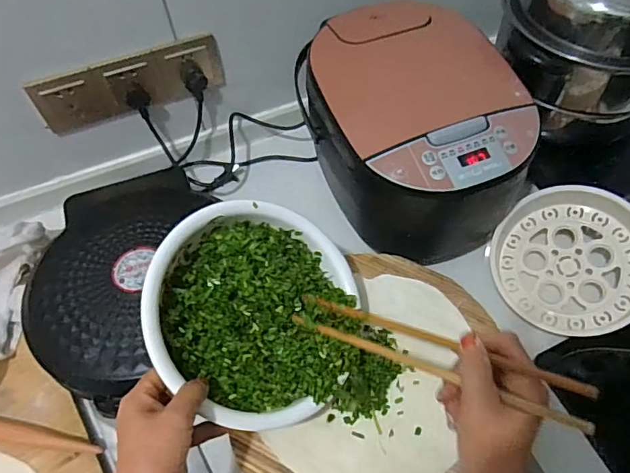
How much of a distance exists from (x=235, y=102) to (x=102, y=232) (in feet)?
1.040

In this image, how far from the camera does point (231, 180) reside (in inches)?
33.81

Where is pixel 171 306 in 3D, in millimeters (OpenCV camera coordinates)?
(-135, 66, 483)

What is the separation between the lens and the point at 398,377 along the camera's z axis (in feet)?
1.793

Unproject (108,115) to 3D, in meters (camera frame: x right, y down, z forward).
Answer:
(-0.303, -0.178, 0.757)

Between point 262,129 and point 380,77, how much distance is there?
11.28 inches

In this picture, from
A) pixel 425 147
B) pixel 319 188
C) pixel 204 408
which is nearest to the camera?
pixel 204 408

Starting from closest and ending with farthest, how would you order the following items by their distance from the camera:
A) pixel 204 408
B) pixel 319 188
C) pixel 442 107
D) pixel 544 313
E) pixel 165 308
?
pixel 204 408
pixel 165 308
pixel 544 313
pixel 442 107
pixel 319 188

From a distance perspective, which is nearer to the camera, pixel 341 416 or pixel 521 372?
pixel 521 372

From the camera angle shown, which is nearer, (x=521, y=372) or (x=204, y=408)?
(x=521, y=372)

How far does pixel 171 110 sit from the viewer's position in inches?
31.81

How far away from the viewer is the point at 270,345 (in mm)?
511

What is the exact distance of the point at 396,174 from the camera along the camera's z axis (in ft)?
1.875

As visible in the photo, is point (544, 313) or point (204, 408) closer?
point (204, 408)

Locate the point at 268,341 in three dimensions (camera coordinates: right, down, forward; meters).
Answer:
(-0.046, 0.107, 0.512)

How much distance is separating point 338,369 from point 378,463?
0.104m

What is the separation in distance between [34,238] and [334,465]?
0.518 meters

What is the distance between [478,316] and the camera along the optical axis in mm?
593

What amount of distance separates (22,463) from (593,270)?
2.523 feet

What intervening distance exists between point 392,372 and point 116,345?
0.321 metres

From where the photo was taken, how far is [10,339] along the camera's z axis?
0.682m

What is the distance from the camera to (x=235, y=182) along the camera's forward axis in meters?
0.864

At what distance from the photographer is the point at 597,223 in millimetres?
707
